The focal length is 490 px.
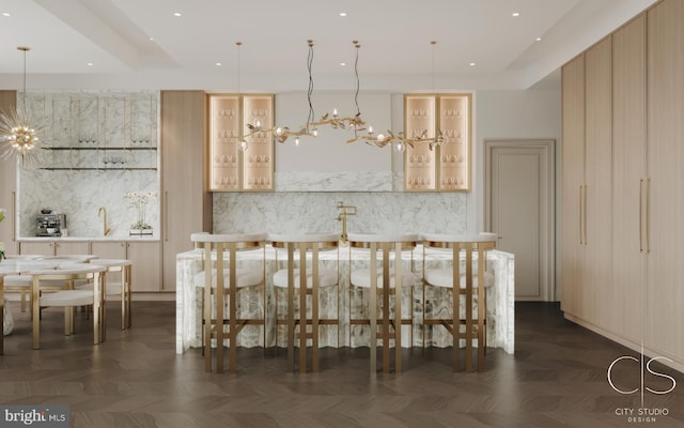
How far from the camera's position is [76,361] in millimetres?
4043

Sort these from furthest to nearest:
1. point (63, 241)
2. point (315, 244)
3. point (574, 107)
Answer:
point (63, 241), point (574, 107), point (315, 244)

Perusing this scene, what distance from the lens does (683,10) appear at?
3.69 m

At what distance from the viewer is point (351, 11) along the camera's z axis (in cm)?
460

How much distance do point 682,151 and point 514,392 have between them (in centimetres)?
221

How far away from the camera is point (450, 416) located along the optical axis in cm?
290

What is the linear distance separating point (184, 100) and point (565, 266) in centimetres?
539

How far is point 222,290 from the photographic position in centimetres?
377

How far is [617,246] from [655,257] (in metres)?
0.57

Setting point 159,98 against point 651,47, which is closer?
point 651,47

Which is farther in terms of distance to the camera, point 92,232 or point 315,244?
point 92,232

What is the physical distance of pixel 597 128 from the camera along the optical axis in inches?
196

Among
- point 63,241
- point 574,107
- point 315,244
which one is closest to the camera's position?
point 315,244

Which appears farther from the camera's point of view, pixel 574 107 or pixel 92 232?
pixel 92 232

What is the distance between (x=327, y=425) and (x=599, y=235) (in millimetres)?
3539

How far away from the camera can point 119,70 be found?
6.38 meters

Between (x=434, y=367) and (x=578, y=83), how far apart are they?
11.9 feet

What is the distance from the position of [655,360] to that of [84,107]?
24.8 ft

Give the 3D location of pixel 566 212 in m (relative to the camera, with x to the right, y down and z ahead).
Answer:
(2.58, -0.02, 5.65)

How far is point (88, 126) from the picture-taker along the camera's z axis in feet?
23.6

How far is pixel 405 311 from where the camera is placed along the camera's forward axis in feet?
14.6

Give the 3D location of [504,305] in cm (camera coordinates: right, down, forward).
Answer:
(143, 80, 433)

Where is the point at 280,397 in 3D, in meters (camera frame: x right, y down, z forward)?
(-0.40, 1.20, 3.22)
